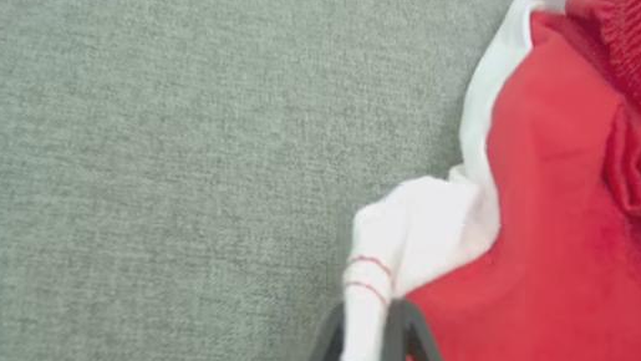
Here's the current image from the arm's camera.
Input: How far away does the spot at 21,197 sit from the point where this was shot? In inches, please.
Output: 5.2
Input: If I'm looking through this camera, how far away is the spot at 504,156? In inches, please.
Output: 5.5
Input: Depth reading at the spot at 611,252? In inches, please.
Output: 5.8
